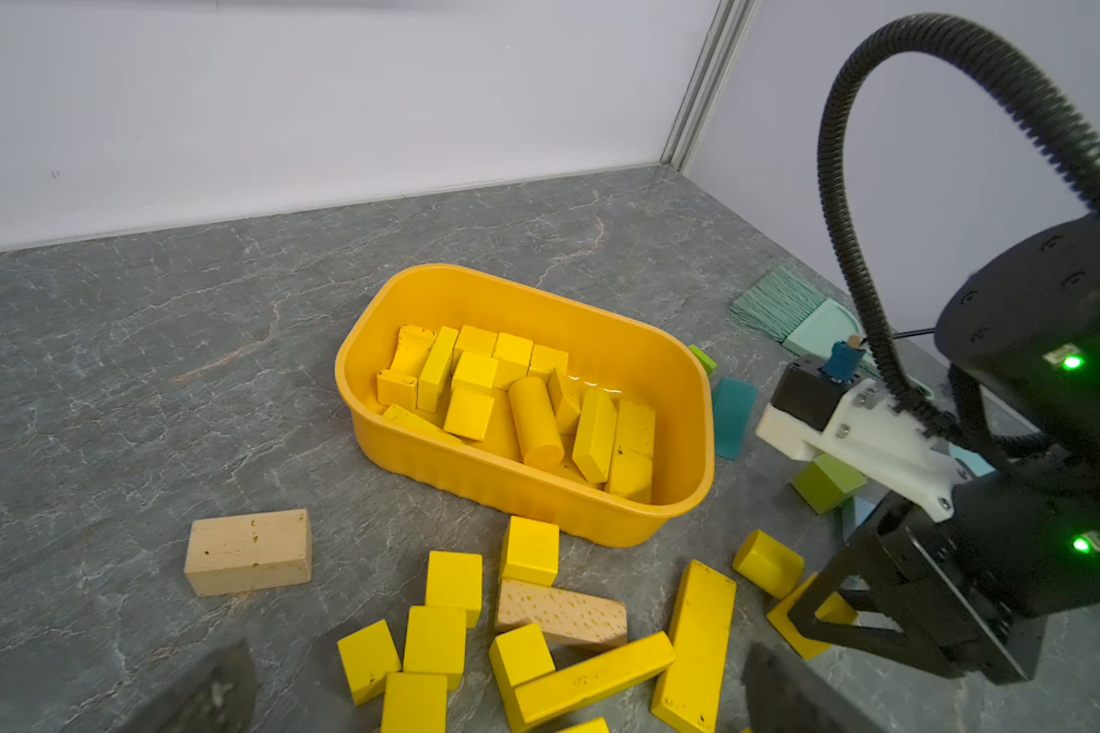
longest dimension the yellow block at x=690, y=686 -> Approximately 9.0 centimetres
open gripper how much for the yellow block at x=690, y=686? -> Approximately 3.1 centimetres
Please report the distance between the lens and the yellow block at x=690, y=686. -> Approximately 27.0 centimetres
How long would a straight line from the plain tan wooden block at x=247, y=552 to the yellow block at x=690, y=686 be? -> Approximately 24.6 centimetres
